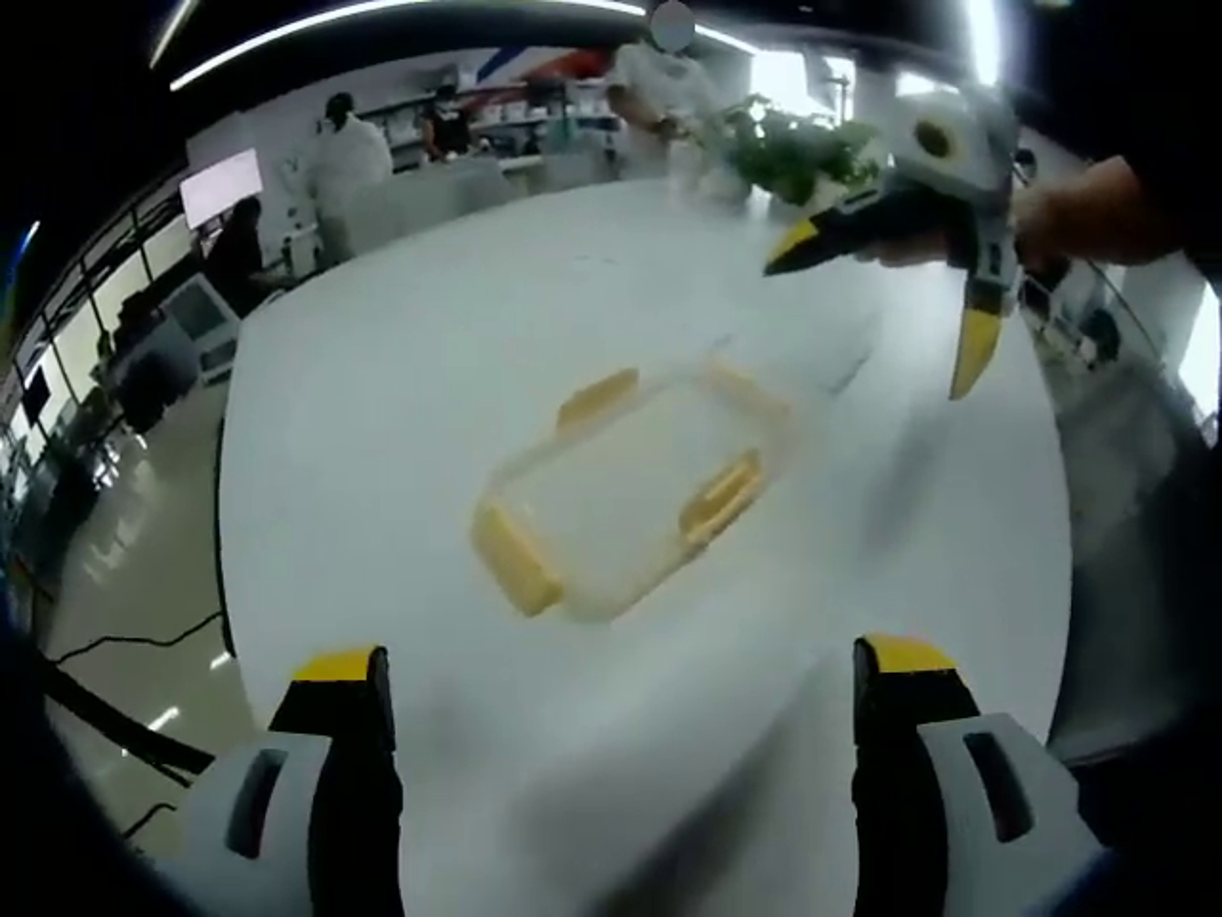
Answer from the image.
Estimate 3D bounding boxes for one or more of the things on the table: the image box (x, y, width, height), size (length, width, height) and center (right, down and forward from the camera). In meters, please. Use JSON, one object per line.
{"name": "clear plastic container lid", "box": [472, 361, 322, 260], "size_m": [0.210, 0.114, 0.032], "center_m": [0.024, -0.005, 0.220]}

